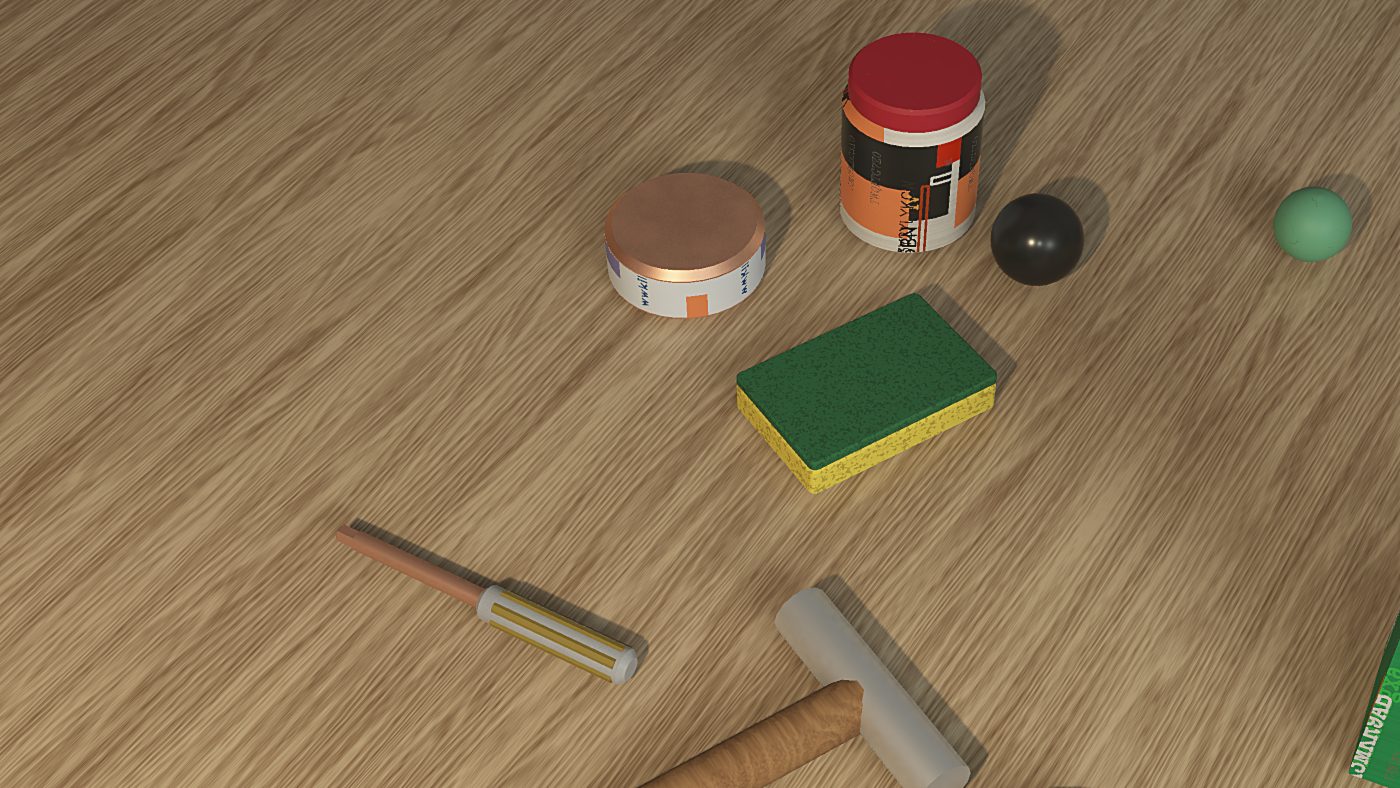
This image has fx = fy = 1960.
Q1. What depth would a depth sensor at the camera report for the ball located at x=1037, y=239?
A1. 100 cm

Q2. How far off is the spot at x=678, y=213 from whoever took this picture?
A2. 104 cm

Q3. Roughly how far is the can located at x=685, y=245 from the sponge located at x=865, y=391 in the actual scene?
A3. 13 cm

